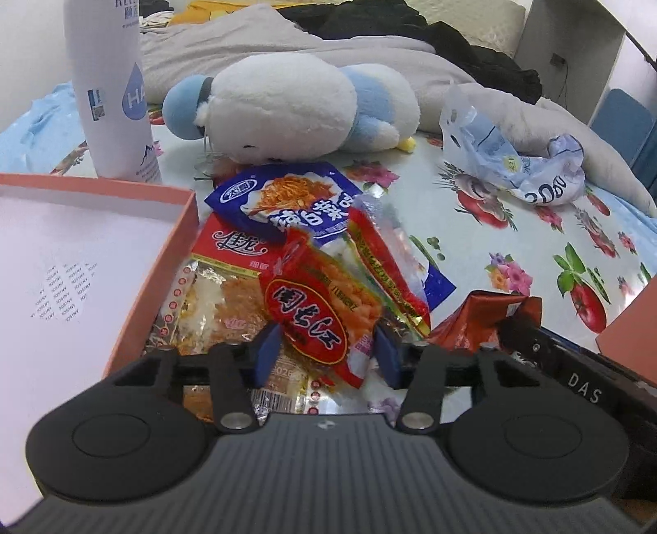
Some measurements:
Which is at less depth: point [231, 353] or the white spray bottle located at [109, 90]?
Point [231, 353] is nearer.

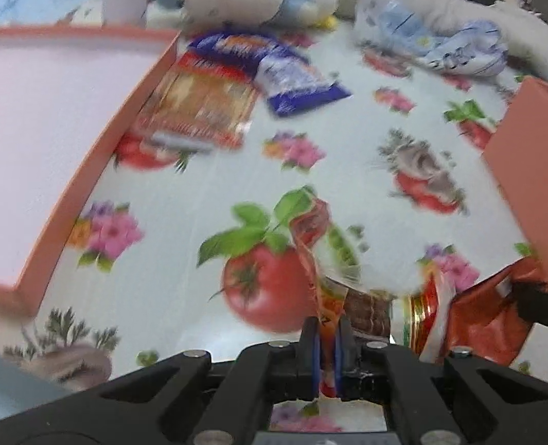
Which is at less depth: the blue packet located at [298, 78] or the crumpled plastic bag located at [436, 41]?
The blue packet is nearer.

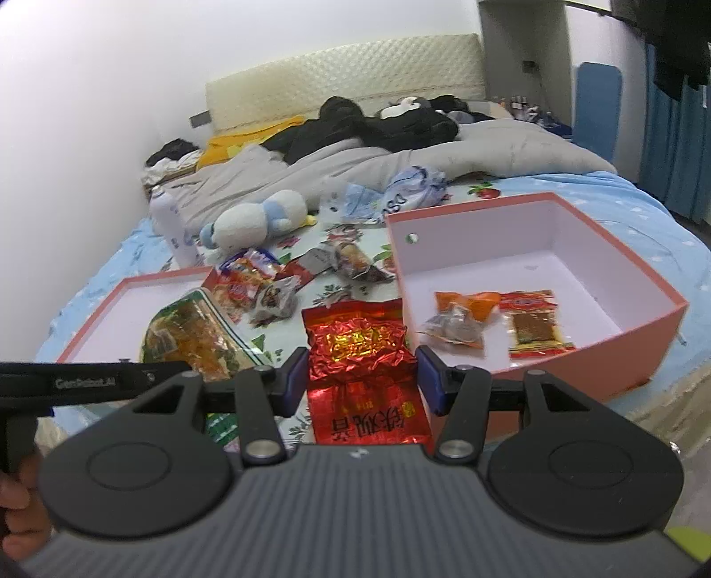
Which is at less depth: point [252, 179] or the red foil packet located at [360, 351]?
The red foil packet located at [360, 351] is nearer.

